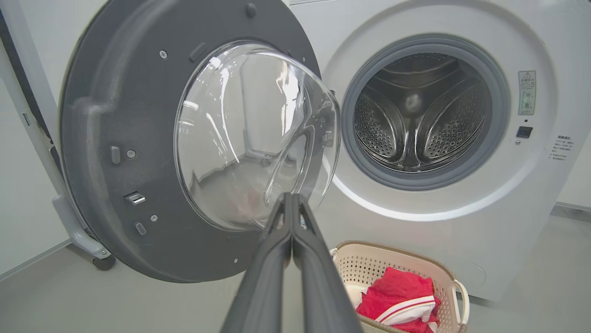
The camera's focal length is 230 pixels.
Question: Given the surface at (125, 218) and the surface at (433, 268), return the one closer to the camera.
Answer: the surface at (125, 218)

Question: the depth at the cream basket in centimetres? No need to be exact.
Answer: 59 cm

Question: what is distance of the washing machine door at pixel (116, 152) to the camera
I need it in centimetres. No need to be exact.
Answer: 19 cm

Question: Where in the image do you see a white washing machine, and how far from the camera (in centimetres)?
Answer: (461, 231), 50 cm

